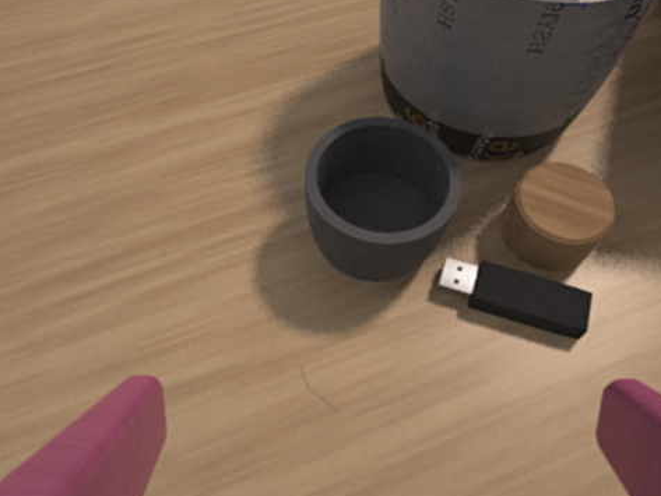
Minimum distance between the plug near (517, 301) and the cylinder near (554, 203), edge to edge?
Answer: About 7 millimeters.
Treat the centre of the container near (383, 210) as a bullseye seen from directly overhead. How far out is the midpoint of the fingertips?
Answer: About 93 millimeters.
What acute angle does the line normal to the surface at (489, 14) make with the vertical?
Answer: About 90 degrees.
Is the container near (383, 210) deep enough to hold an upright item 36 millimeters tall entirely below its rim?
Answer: No.
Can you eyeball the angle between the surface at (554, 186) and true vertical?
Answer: About 90 degrees.
